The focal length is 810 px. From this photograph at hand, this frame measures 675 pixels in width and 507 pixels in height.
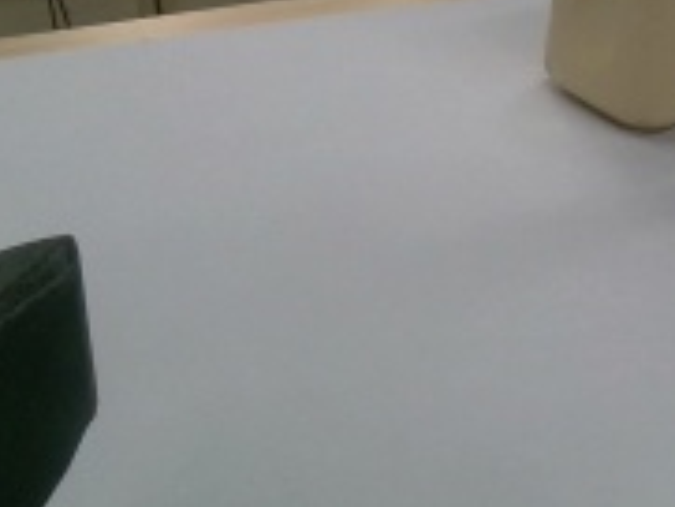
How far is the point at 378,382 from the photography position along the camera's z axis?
233 mm

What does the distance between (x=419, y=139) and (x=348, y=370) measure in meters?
0.146

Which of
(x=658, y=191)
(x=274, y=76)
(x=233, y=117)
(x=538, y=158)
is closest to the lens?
(x=658, y=191)

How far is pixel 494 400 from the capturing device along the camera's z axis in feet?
0.745

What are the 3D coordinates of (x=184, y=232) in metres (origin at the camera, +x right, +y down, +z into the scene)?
(-0.054, -0.008, 0.293)

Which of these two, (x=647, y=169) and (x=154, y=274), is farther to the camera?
(x=647, y=169)

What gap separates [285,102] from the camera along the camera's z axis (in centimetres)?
38.0

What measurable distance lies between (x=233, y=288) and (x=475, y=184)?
0.367ft

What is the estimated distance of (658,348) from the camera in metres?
0.244

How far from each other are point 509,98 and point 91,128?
19.4 cm

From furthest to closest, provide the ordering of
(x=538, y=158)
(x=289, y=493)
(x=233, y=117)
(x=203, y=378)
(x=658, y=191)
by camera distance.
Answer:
(x=233, y=117)
(x=538, y=158)
(x=658, y=191)
(x=203, y=378)
(x=289, y=493)

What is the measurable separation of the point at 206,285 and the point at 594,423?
0.129m

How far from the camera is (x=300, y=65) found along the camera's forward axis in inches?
16.33

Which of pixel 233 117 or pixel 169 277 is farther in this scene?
pixel 233 117

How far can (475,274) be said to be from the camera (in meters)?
0.275

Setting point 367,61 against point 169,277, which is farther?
point 367,61

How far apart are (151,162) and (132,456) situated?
0.501 ft

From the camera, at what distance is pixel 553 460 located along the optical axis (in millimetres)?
210

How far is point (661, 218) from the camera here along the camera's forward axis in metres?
0.303

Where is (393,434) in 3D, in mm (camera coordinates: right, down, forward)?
(15, 48, 217)

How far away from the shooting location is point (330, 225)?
0.977ft

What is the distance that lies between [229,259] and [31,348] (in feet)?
0.658

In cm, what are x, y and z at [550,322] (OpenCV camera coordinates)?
(6.8, 2.2, 25.5)
